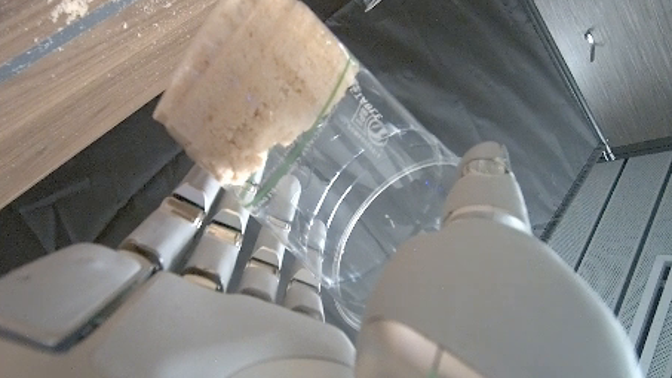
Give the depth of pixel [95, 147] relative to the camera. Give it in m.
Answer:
About 0.460 m.
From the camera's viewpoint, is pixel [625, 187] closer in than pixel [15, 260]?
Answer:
No.
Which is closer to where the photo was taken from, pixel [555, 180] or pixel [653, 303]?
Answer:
Pixel [555, 180].
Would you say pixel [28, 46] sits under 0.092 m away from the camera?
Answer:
No.
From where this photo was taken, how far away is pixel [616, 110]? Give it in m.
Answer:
About 2.059 m.
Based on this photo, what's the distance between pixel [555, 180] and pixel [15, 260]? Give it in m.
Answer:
About 1.233 m.
